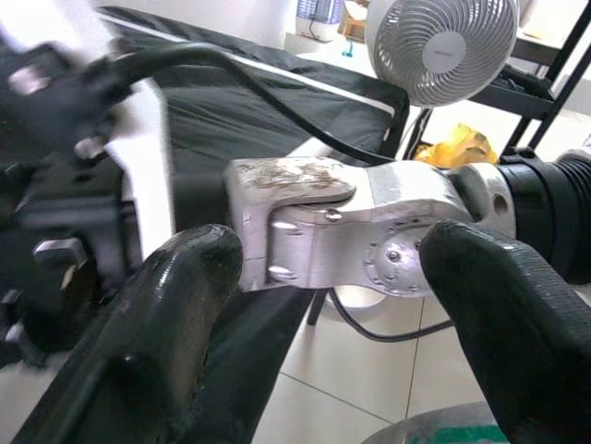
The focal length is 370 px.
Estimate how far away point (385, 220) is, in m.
0.150
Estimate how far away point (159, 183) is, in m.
0.120
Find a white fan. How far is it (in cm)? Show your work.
Pixel: (441, 50)
Opposite edges: (369, 54), (510, 54)
Size in pixels = 510 − 369 = 141 px
Actual size ≈ 26.2 cm
Depth = focal length × actual size / size in pixels = 370 × 26.2 / 141 = 68.8 cm
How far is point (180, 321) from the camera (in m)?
0.065
